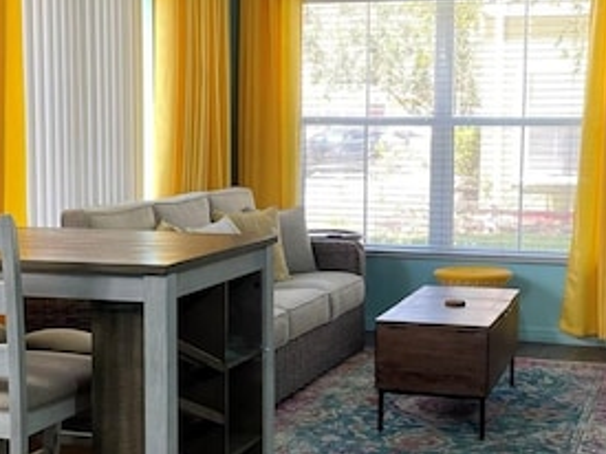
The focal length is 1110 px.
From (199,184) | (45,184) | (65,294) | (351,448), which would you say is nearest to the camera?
(65,294)

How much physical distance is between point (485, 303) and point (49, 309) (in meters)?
1.87

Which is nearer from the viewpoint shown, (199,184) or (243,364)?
(243,364)

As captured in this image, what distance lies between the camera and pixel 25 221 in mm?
4617

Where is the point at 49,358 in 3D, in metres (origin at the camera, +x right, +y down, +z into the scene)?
(-0.66, 0.34, 2.89)

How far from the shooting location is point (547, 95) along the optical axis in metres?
6.28

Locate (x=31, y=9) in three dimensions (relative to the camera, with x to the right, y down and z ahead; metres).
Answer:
(-1.17, -0.94, 4.84)

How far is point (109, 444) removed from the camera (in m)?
2.69

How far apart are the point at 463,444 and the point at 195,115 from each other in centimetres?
260

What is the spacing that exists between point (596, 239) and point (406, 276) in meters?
1.15

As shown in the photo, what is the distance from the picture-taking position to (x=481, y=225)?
21.2 ft

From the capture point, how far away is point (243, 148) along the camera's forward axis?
22.0 feet

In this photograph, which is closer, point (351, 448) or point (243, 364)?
point (243, 364)

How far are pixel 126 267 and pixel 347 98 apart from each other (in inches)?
168

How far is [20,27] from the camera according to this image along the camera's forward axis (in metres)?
4.49

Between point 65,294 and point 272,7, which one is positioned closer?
point 65,294

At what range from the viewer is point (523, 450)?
4116mm

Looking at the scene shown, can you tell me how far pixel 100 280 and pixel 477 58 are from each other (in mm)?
4216

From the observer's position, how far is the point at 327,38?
6670mm

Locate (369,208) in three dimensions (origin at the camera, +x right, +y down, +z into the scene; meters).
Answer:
(0.40, -0.11, 6.70)

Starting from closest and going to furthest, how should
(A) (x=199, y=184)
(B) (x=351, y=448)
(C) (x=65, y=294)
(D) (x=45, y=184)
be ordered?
1. (C) (x=65, y=294)
2. (B) (x=351, y=448)
3. (D) (x=45, y=184)
4. (A) (x=199, y=184)

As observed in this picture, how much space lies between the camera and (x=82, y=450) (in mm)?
4169

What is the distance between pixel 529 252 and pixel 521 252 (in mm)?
51
